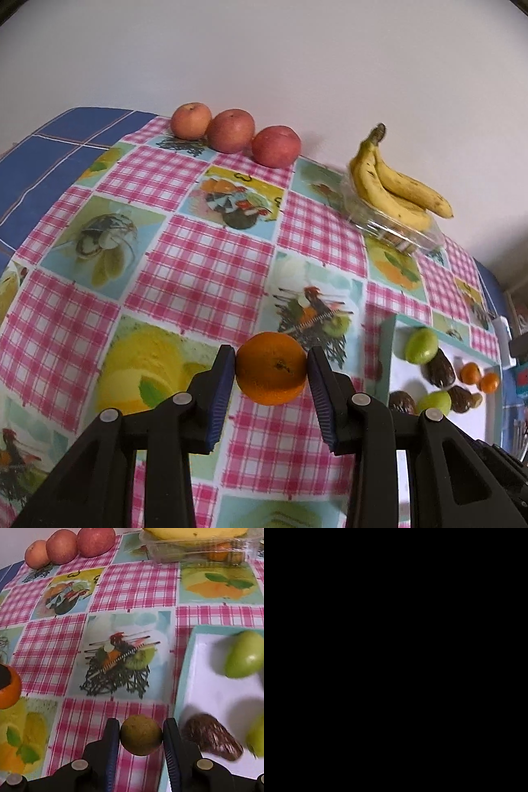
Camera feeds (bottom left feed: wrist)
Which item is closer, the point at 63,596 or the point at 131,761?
the point at 131,761

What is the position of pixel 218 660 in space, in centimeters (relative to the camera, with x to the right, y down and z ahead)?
(9.0, 0.0, 21.1)

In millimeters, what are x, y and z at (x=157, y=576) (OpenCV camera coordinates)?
(37, -126, 302)

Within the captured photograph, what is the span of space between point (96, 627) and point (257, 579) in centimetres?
23.8

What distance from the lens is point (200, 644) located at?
8.68 inches

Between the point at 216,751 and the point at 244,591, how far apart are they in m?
0.206

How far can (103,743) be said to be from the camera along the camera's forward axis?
0.091 meters

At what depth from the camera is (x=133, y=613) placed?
274 millimetres

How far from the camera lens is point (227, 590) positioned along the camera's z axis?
252 millimetres

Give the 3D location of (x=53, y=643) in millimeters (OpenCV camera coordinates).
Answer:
(-113, -24, 294)

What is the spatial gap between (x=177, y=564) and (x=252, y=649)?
7.85 inches

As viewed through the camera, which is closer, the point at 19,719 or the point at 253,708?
the point at 253,708

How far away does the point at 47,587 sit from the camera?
374 millimetres

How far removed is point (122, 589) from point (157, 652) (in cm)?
12.2

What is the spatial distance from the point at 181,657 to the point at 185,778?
0.559ft

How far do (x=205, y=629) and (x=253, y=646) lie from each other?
0.053 meters

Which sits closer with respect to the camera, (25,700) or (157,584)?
(25,700)

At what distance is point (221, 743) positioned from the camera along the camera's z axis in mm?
148

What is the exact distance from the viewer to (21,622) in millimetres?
344

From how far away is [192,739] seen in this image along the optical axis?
157mm

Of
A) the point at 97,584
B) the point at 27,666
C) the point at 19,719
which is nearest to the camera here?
the point at 19,719

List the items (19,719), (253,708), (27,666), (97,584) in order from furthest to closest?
(97,584) → (27,666) → (19,719) → (253,708)

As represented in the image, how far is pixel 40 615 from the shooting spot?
1.093ft
